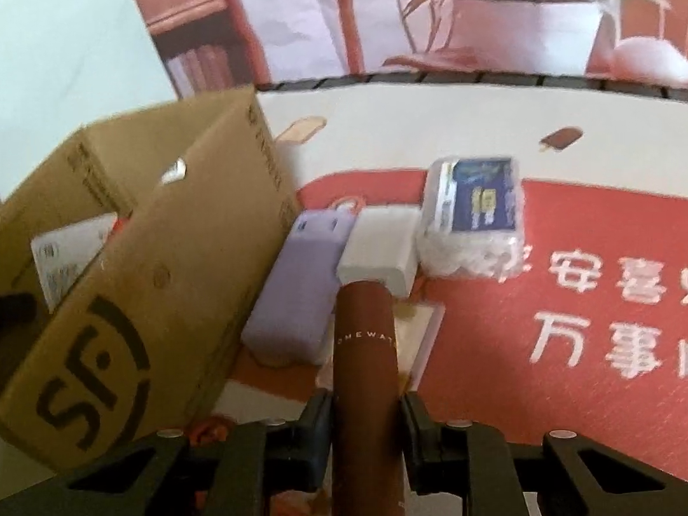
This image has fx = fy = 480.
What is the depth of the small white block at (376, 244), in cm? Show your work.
True size ≈ 3.7 cm
Edge pixels: (349, 237), (416, 254)
Size in the image = √((416 - 349)² + (254 - 237)²) = 69 px
Distance = focal length × true size / size in the image = 480 × 3.7 / 69 = 25.7 cm
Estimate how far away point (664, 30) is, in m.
0.32
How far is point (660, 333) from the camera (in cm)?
18.8
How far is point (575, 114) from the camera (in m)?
0.33
